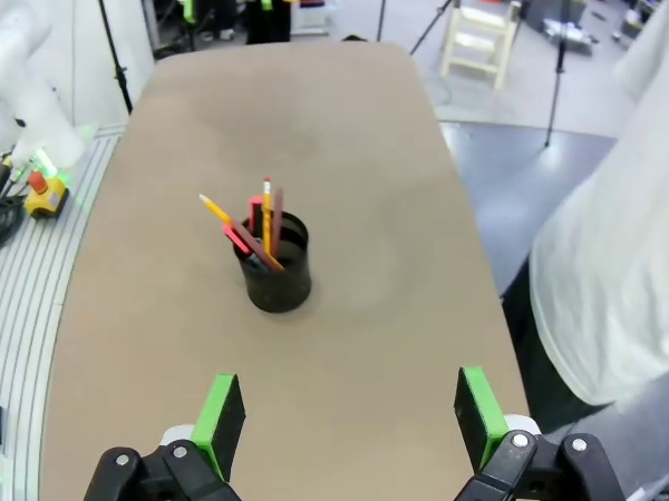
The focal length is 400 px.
**Question:** Depth to the pens located at (262, 220), please. A rough figure will do.
**Answer:** 44 cm

**Question:** The pens located at (262, 220) is how far from pixel (550, 125)? A rough figure will do.
**Answer:** 227 cm

**Question:** Depth reading at pixel (384, 471)? A rough figure will do.
**Answer:** 38 cm

**Question:** Which is closer: pixel (550, 125), pixel (643, 51)?
**Answer:** pixel (643, 51)

**Question:** For this image, determine the depth of pixel (370, 15). A rough figure will do.
**Answer:** 292 cm

